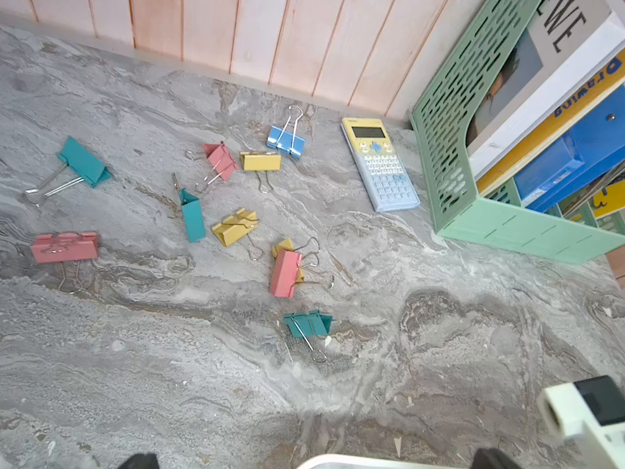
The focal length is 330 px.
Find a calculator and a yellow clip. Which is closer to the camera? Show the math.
Calculator: at (390, 190), depth ≈ 49.5 cm
Yellow clip: at (239, 223), depth ≈ 38.5 cm
Comparison: 38.5 < 49.5
Answer: yellow clip
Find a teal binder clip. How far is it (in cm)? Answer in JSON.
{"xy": [91, 172], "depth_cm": 36.3}
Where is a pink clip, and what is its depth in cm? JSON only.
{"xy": [68, 246], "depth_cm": 31.7}
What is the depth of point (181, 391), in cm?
31.7
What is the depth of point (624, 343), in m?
0.564
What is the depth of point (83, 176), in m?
0.361
